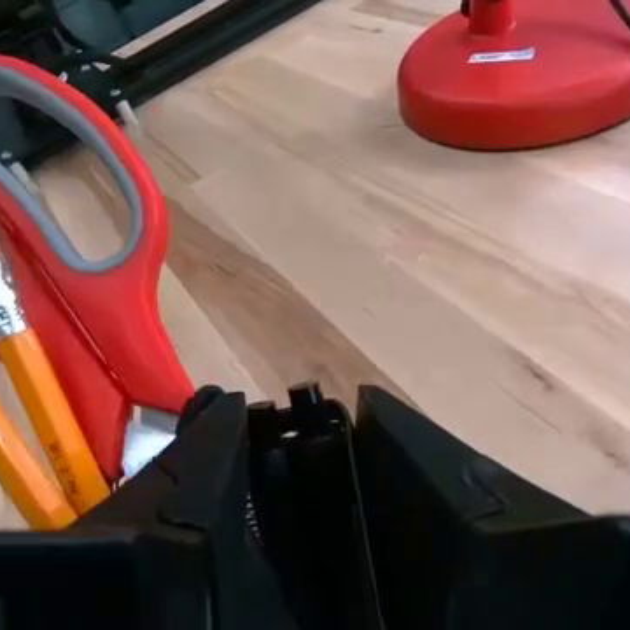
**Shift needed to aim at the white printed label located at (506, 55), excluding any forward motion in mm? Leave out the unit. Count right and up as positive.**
(120, 79)

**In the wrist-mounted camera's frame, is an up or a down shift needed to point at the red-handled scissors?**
up

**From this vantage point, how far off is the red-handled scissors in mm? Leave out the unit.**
124

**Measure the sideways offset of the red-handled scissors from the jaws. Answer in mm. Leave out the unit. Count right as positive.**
-45

